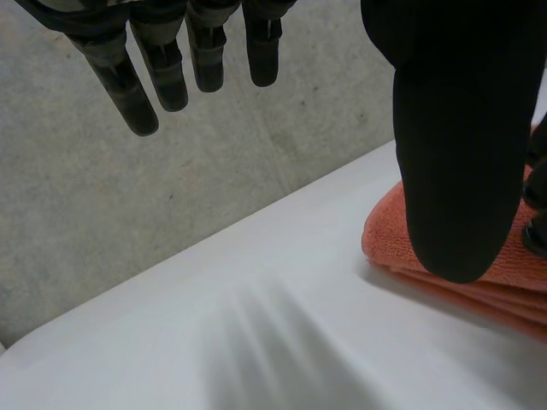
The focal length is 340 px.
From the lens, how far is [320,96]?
2.216 ft

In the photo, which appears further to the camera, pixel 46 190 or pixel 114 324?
pixel 46 190

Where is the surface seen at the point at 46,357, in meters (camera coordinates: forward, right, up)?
(0.436, -0.298, -0.196)

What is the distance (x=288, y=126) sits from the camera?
0.66m

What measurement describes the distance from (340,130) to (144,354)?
0.55 m

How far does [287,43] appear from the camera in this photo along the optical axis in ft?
2.09

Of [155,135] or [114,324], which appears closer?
[114,324]

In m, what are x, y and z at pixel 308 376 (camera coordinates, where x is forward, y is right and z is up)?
(0.233, 0.024, -0.118)

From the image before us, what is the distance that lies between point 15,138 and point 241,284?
0.44 m

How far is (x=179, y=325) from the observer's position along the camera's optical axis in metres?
0.37

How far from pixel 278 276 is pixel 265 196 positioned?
0.983ft

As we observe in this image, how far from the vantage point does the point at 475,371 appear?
0.610 ft

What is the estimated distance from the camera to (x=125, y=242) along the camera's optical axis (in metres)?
0.60

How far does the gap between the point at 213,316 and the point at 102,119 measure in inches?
15.86

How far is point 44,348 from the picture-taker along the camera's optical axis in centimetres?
47.5

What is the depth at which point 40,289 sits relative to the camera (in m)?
0.57

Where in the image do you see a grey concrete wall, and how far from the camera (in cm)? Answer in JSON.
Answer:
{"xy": [129, 213], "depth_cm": 59.8}

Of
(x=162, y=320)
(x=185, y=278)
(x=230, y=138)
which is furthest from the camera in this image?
(x=230, y=138)
